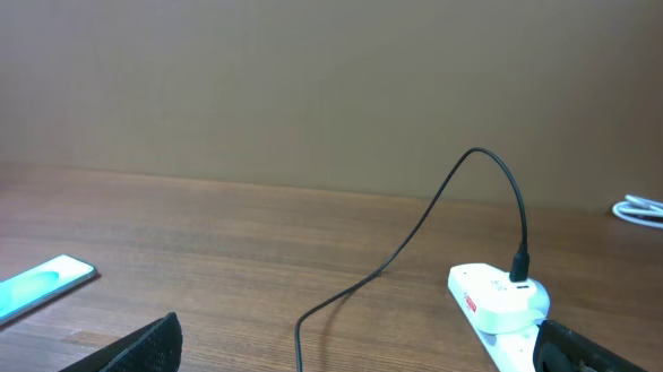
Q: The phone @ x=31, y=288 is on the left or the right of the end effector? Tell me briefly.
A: Measured against the claw, the phone @ x=31, y=288 lies left.
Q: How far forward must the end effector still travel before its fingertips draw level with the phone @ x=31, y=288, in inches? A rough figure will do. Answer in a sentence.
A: The fingertips would draw level with the phone @ x=31, y=288 after a forward move of 9in.
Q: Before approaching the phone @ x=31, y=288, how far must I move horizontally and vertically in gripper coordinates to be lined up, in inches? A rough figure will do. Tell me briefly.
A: Move 13in to the left and 7in down.
